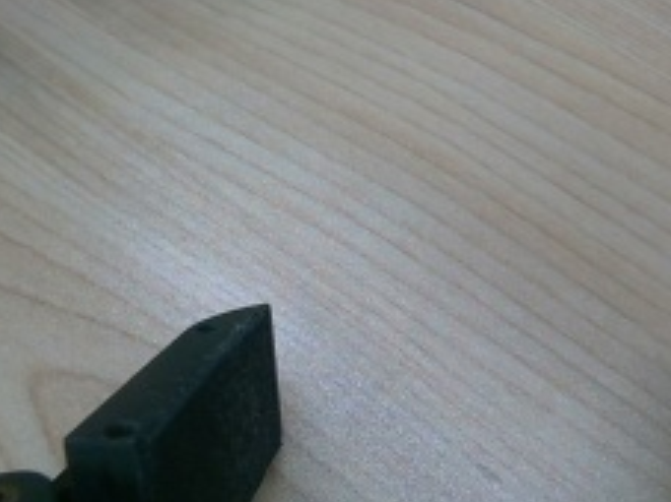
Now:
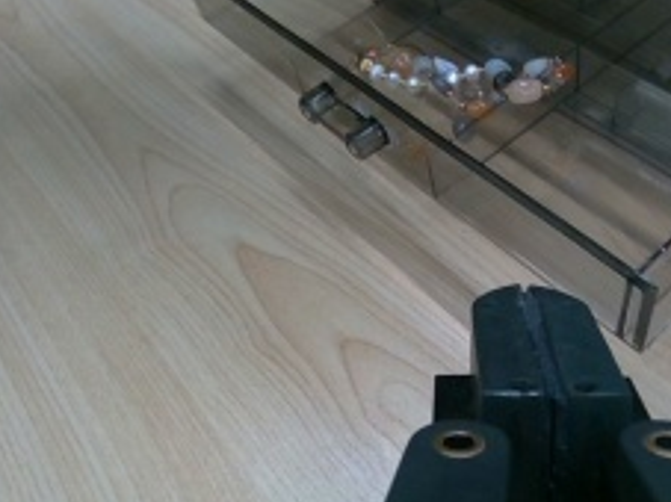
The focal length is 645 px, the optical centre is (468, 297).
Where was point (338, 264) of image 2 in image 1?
out of view
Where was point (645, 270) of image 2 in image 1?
out of view
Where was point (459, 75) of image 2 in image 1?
out of view
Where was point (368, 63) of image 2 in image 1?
out of view
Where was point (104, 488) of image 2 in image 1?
out of view
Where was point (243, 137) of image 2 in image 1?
out of view
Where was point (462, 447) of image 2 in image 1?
on the gripper
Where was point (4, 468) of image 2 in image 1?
out of view
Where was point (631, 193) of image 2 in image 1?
out of view
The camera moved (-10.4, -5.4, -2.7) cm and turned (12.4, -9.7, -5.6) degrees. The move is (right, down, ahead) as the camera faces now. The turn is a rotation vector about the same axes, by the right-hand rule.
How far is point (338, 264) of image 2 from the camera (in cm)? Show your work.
Match in image 1: out of view, so can't triangulate
Estimated depth ≈ 21.3 cm
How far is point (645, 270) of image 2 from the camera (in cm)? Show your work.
Match in image 1: out of view, so can't triangulate
Estimated depth ≈ 14.3 cm
